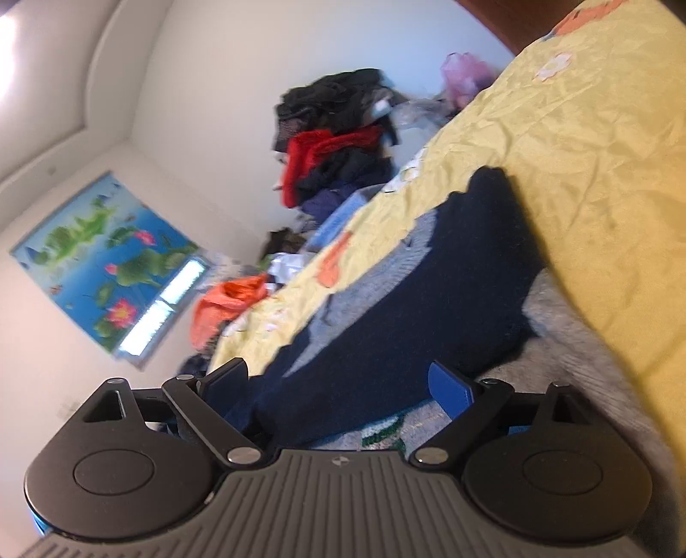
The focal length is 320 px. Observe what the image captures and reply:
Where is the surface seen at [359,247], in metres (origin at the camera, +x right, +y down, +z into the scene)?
(0.027, -0.053, 0.427)

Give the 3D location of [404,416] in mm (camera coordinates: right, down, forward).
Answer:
(34, 68, 155)

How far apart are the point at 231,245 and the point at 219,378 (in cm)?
282.8

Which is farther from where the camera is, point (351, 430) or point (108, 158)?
point (108, 158)

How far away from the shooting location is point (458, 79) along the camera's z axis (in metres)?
1.359

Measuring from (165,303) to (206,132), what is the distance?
145.1cm

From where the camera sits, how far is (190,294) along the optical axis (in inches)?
91.04

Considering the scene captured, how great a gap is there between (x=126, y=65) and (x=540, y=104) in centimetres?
304.7

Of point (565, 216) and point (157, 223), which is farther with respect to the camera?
point (157, 223)

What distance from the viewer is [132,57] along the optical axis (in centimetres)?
173.1

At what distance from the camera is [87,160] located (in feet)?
7.222

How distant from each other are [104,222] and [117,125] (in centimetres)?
108.0

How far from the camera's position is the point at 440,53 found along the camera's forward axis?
1498 millimetres

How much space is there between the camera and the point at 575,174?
5.56 inches

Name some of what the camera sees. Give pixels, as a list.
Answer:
- navy sleeve [429,301]

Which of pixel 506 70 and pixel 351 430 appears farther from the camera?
pixel 506 70

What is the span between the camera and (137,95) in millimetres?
2196

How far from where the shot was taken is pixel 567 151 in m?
0.157
